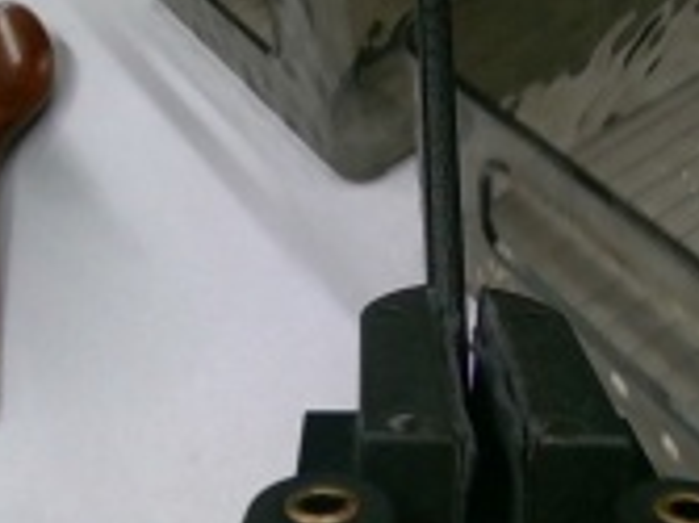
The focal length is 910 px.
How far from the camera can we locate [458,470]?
0.234 ft

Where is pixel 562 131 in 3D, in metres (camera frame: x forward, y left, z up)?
(0.284, -0.066, 0.040)

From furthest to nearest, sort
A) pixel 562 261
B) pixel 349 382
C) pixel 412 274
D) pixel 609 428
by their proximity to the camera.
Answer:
pixel 412 274
pixel 349 382
pixel 562 261
pixel 609 428

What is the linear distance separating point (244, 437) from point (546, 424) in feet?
0.58

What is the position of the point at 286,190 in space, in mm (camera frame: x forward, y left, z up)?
(298, 20, 23)

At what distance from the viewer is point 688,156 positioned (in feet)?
0.94

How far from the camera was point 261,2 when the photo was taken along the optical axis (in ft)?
0.99

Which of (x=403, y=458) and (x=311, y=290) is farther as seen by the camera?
(x=311, y=290)

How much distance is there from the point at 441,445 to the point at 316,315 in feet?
0.63

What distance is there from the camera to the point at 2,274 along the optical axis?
28.8cm

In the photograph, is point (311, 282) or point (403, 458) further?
point (311, 282)

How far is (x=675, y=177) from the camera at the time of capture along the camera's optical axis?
28.1 centimetres

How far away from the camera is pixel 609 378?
0.689 feet

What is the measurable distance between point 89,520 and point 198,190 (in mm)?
117

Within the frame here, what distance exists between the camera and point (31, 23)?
1.136 feet

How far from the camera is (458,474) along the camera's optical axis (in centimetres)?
7.1

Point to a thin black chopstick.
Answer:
[437,60]

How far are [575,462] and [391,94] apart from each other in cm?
21.3
